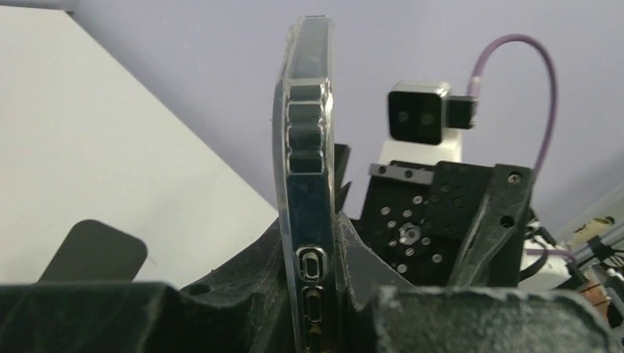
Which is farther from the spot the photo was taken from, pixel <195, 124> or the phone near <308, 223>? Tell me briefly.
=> pixel <195, 124>
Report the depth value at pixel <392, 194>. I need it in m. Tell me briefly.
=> About 0.277 metres.
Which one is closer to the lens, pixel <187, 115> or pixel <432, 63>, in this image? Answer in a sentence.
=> Pixel <432, 63> is the nearer one.
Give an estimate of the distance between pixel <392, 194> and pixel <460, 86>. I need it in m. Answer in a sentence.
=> I'd say 0.490 metres.
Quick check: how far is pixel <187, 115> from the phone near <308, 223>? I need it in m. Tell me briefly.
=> Looks like 0.796 metres.
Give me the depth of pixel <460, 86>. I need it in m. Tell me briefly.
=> About 0.684 metres.
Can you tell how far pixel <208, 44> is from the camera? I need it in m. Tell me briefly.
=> About 0.755 metres.
